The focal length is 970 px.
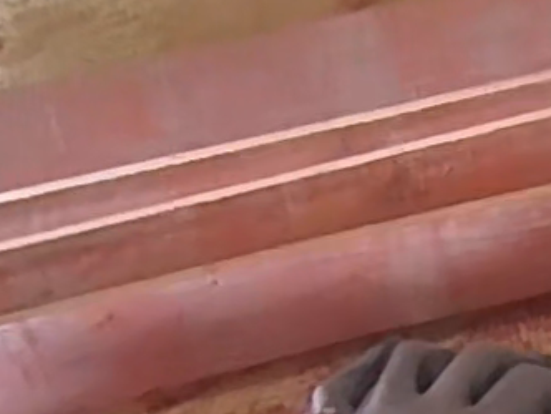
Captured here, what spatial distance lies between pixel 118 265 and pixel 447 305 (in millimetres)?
148

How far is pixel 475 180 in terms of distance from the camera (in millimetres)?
427

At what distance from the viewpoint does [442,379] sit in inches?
14.52

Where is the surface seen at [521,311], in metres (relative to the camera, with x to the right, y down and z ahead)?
(0.112, 0.048, 0.434)

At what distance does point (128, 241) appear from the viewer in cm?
45.9

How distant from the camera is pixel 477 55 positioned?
0.412 metres

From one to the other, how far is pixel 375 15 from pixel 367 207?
0.277 feet

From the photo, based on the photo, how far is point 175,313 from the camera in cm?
43.6

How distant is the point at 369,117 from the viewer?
423 mm

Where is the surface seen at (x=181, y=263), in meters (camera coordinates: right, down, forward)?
(-0.039, 0.025, 0.457)

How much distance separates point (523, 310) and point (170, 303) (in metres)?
0.155

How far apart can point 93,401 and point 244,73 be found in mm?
162

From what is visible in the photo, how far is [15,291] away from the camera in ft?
1.543

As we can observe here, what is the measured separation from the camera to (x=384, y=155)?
426 mm

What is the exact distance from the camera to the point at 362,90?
0.422 meters

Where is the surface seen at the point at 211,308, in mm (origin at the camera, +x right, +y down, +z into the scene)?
(-25, 43, 436)
